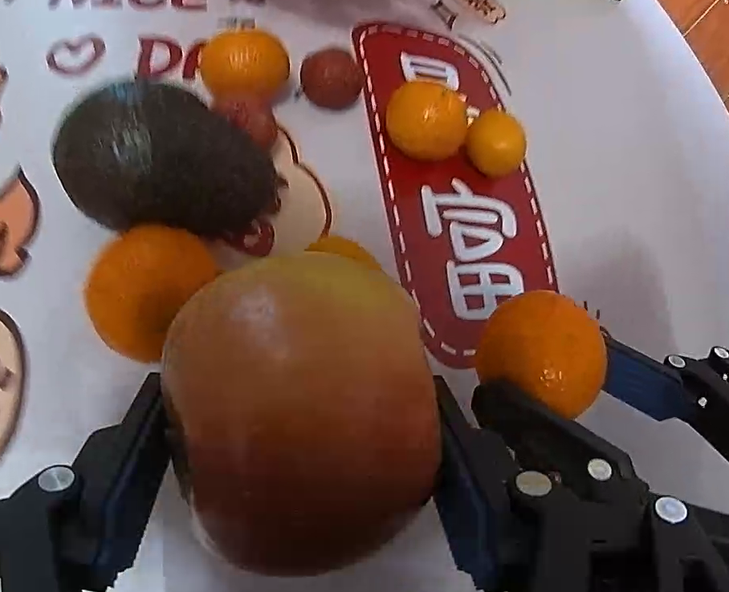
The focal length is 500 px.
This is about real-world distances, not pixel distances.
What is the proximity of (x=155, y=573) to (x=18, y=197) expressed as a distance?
153 mm

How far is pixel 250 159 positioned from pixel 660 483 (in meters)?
0.27

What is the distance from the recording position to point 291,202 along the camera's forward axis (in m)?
0.20

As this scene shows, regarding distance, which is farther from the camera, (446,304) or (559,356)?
(446,304)

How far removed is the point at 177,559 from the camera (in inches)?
5.61

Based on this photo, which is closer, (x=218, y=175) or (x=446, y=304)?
(x=218, y=175)

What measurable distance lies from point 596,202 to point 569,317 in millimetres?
169

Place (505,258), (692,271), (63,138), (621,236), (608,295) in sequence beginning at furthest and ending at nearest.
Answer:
(692,271) → (621,236) → (608,295) → (505,258) → (63,138)

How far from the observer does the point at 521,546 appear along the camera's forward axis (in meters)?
0.07

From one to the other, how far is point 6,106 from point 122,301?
130mm

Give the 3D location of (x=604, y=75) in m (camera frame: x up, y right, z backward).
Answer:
(0.179, 0.211, -0.354)

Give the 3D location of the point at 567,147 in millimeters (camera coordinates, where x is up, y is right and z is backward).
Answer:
(92, 133, -289)

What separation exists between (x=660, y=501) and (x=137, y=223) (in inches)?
6.28

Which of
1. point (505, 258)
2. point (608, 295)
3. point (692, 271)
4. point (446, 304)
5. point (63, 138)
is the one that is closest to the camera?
point (63, 138)

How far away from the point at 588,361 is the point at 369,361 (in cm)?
9.3

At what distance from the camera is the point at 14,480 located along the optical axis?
0.13 meters

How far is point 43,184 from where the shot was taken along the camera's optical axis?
0.540ft

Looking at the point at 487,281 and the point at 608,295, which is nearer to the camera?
the point at 487,281

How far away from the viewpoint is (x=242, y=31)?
18.7cm

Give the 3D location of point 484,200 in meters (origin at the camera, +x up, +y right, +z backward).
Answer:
(0.048, 0.062, -0.243)

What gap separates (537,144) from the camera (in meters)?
0.28

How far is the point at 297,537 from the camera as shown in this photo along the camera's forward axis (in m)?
0.07

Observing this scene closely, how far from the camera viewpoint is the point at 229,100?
179 millimetres
